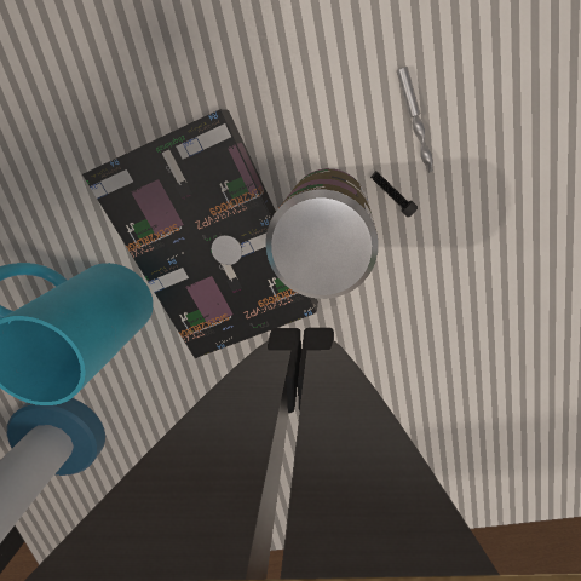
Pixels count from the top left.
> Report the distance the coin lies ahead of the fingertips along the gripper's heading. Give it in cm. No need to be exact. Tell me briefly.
20 centimeters in the pointing direction.
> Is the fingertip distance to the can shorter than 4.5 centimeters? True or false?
False.
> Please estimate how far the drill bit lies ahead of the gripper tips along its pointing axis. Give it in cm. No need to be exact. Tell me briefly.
Around 21 centimeters to go.
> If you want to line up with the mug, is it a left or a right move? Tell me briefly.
Confirmed: left.
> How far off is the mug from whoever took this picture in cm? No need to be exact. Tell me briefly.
Looks like 30 centimeters.
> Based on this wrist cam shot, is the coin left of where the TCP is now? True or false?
True.
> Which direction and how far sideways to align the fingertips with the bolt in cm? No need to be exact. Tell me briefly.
Roughly 6 centimeters right for the bolt.
